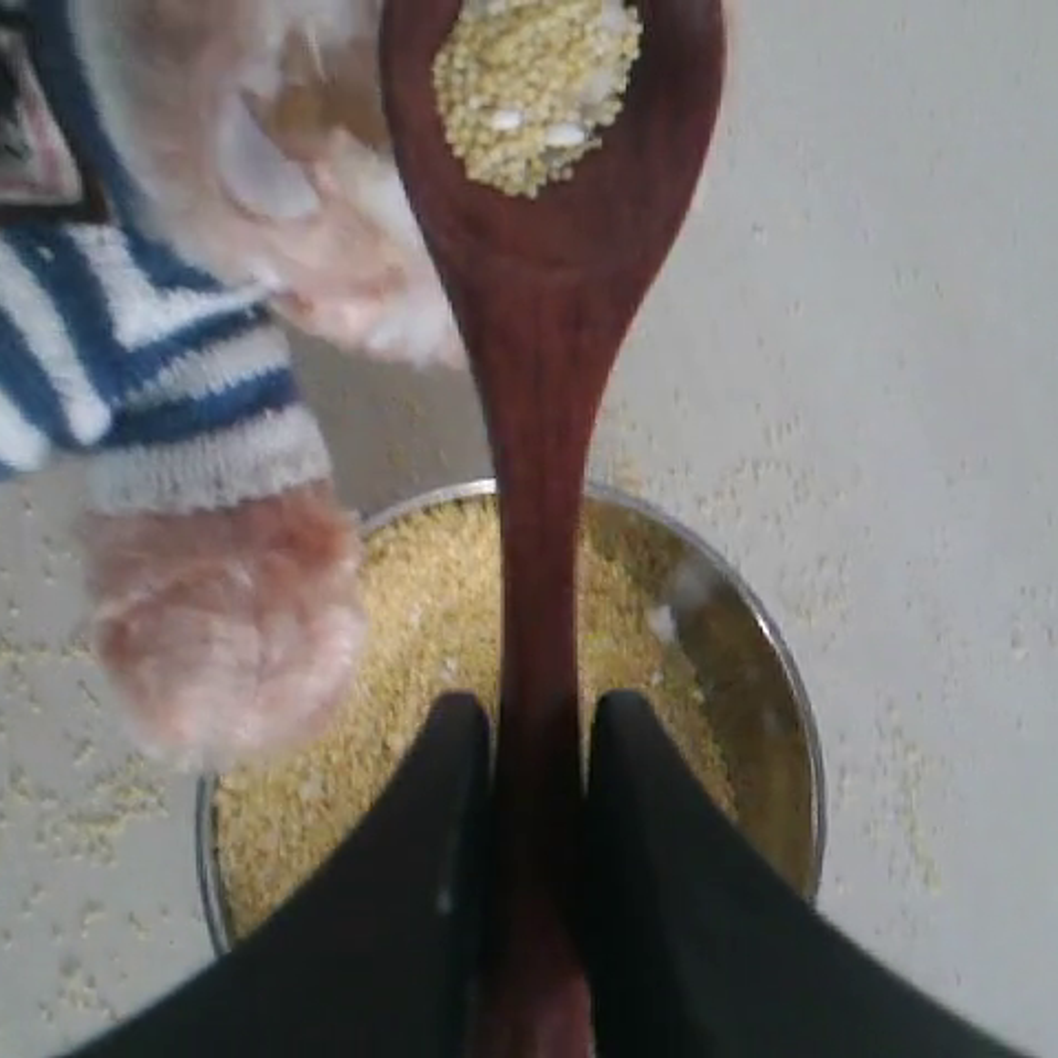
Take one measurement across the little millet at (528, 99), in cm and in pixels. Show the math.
Actual size ≈ 1.9 cm
Endpoints: (437, 99), (622, 99)
Apparent size = 622 − 437 = 185 px
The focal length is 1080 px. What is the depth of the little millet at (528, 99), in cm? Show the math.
Depth = focal length × actual size ÷ apparent size = 1080 × 1.9 ÷ 185 = 11.1 cm
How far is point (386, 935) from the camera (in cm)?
7.2
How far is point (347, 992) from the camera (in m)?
0.065
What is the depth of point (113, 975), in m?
0.262
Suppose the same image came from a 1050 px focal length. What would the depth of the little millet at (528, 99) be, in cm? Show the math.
Depth = focal length × actual size ÷ apparent size = 1050 × 1.9 ÷ 185 = 10.8 cm
